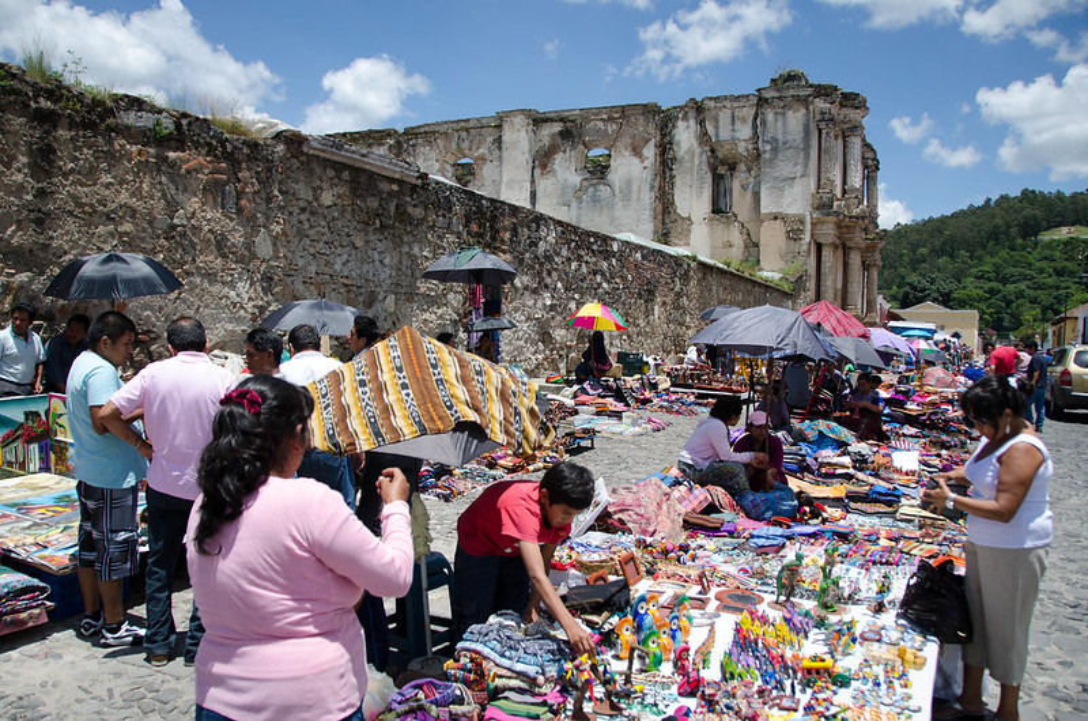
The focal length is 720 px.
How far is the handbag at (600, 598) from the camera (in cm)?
379.7
